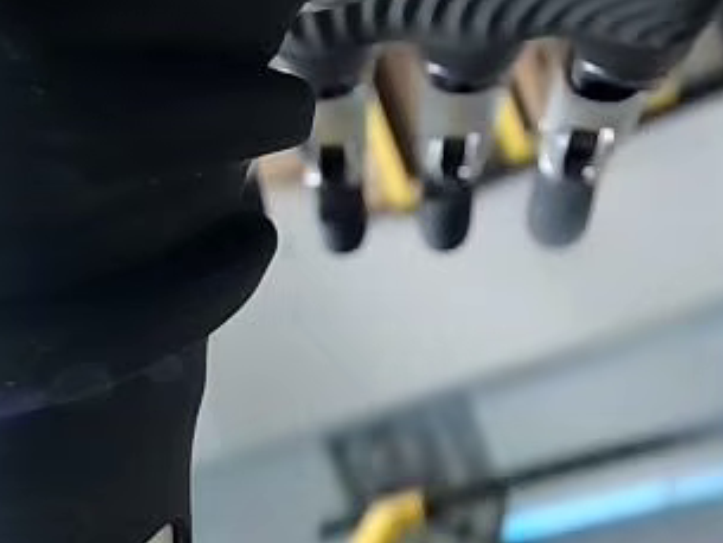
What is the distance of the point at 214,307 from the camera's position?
70mm

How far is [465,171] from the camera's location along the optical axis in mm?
178

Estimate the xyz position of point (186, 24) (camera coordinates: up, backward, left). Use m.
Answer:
(0.019, -0.056, 0.013)

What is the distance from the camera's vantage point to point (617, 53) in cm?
10.8

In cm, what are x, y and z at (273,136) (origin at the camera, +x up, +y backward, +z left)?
(1.2, -6.8, 0.8)

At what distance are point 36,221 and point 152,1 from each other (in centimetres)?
1.9

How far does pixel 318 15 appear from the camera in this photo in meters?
0.087

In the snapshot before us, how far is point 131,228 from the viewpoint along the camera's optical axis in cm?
6.1

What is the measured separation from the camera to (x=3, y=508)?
0.069 m

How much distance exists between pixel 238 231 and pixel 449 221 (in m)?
0.147

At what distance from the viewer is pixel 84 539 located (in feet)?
0.246

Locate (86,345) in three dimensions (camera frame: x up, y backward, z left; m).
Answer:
(-0.006, -0.060, 0.023)

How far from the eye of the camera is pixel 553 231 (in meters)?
0.189

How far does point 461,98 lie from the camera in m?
0.144
